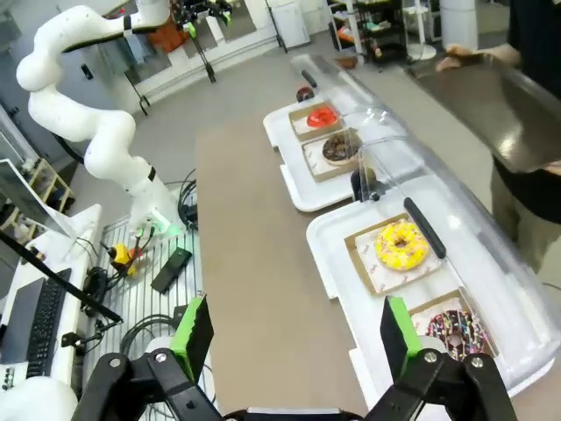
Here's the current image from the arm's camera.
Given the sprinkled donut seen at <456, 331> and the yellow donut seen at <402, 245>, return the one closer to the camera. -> sprinkled donut
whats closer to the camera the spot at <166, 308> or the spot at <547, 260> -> spot at <166, 308>
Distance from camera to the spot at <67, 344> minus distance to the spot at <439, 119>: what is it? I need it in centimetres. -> -126.3
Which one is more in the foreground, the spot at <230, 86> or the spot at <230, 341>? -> spot at <230, 341>
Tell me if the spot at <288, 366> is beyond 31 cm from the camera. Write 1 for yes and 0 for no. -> 1
